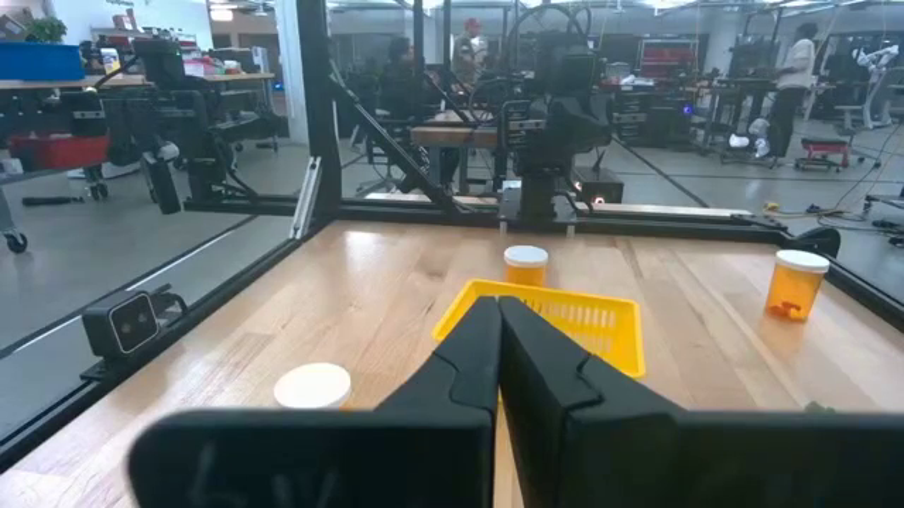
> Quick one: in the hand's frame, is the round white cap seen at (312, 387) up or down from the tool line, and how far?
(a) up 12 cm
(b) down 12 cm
(b) down 12 cm
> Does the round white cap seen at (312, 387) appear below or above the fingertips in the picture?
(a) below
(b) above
(a) below
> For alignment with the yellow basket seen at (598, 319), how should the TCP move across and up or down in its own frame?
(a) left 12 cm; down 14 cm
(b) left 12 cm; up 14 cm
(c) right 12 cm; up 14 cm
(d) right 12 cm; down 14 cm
(d) right 12 cm; down 14 cm
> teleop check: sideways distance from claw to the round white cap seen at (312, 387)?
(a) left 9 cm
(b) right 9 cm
(a) left 9 cm
